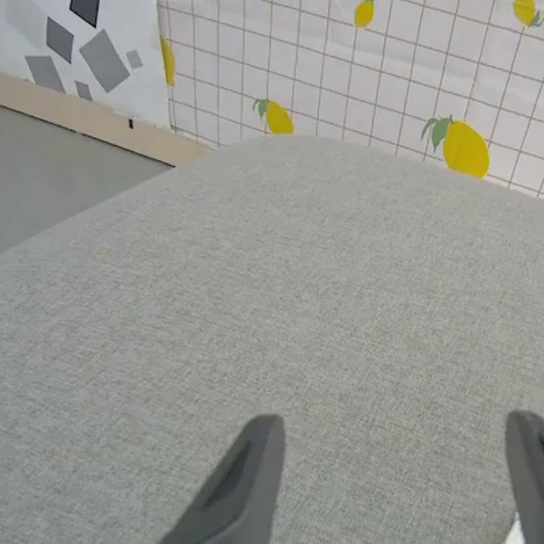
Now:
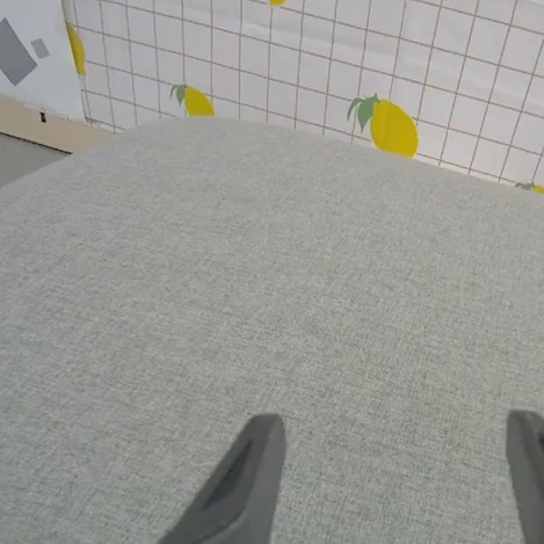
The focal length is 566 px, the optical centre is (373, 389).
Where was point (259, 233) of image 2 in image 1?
[361, 251]
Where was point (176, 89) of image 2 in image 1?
[259, 103]
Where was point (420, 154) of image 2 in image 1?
[490, 176]
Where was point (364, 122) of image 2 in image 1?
[438, 142]
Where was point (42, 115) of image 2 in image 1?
[130, 121]
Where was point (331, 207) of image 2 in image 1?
[426, 228]
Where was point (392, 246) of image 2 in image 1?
[485, 269]
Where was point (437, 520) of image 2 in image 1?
hidden
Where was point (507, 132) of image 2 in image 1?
out of view
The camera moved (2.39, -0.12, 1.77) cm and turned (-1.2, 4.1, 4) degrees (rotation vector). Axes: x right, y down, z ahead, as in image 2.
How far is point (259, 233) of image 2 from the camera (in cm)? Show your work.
Same point in image 1: (361, 251)
Lens distortion: small
With the camera's turn undone = (361, 251) rotated by (1.2, -4.1, -4) degrees = (310, 240)
Disparity in x = 310 - 259 = 51 px
Pixels from centre = 310 - 373 = -63 px
Depth = (focal length × move right - pixels from centre × move ahead) / disparity = (566 × 2.39 - (-63) × 1.77) / 51 = (1352.74 - (-111.51)) / 51 = 1464.25 / 51 = 28.7 cm
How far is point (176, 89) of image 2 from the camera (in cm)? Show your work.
Same point in image 1: (259, 103)
Lens distortion: small
With the camera's turn undone = (259, 103) rotated by (1.2, -4.1, -4) degrees = (194, 93)
Disparity in x = 194 - 176 = 18 px
Pixels from centre = 194 - 373 = -179 px
Depth = (focal length × move right - pixels from centre × move ahead) / disparity = (566 × 2.39 - (-179) × 1.77) / 18 = (1352.74 - (-316.83)) / 18 = 1669.57 / 18 = 92.8 cm
